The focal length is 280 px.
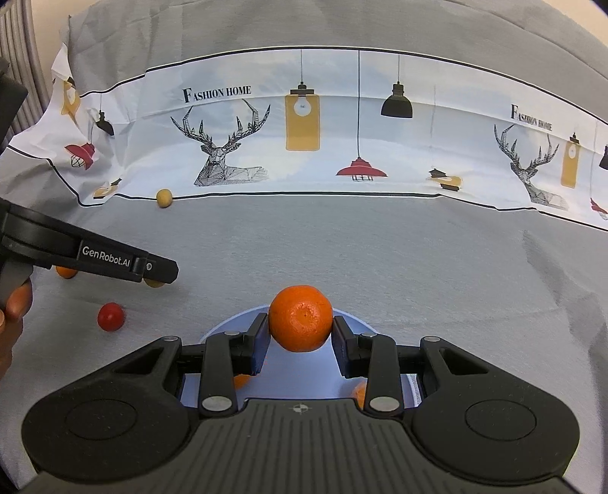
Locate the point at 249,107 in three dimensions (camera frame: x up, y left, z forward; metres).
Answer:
(0.265, 0.094, 0.456)

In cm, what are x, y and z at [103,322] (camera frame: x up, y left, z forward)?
(-7.3, 21.6, 24.8)

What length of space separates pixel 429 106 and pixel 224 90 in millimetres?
365

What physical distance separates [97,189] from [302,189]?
41.6 centimetres

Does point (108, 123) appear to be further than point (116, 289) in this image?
Yes

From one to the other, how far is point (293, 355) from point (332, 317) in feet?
0.41

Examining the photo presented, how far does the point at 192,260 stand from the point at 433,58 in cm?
49.9

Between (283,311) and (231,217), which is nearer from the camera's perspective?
(283,311)

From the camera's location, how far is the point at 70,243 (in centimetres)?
9.3

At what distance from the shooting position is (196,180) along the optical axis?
0.44 metres

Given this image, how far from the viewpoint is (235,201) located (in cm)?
40.0

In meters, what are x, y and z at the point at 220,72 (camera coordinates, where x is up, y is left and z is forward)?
(0.322, 0.143, 0.411)

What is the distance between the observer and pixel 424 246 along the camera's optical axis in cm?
33.2

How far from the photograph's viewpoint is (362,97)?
0.43 meters

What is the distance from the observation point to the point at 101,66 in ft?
1.25

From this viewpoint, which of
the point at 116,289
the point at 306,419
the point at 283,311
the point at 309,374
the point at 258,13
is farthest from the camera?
the point at 258,13

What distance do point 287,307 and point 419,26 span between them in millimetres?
502

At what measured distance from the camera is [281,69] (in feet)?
1.35

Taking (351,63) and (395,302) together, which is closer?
(395,302)

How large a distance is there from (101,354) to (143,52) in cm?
51.9

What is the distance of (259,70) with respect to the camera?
413 mm

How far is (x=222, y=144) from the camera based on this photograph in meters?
0.49

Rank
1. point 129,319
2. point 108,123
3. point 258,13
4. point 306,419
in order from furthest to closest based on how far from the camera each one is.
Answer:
point 108,123 → point 258,13 → point 129,319 → point 306,419
